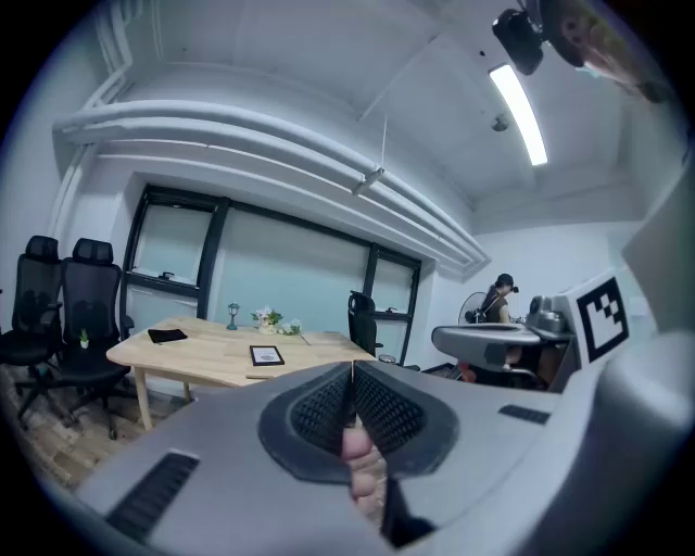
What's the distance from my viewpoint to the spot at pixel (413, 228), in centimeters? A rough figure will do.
182 centimeters.

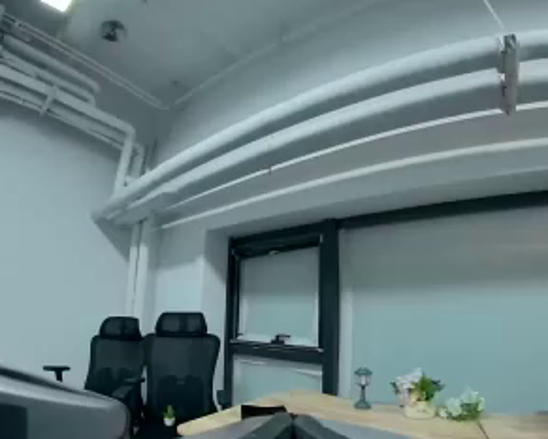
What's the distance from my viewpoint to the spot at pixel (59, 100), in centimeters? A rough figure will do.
205 centimeters.

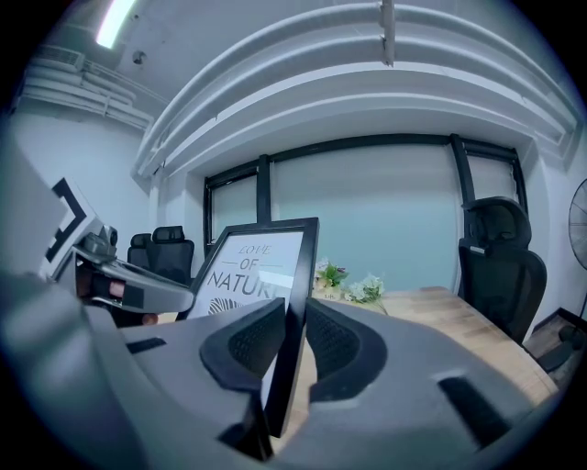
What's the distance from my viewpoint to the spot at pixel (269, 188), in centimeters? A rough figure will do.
122 centimeters.

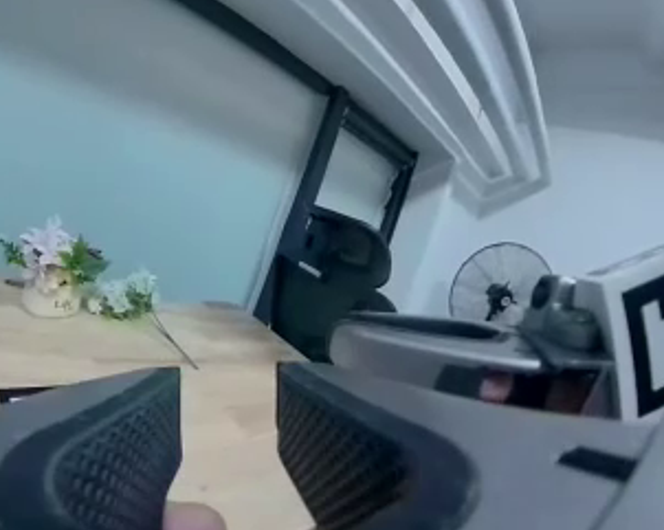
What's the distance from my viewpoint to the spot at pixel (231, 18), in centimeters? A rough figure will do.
98 centimeters.

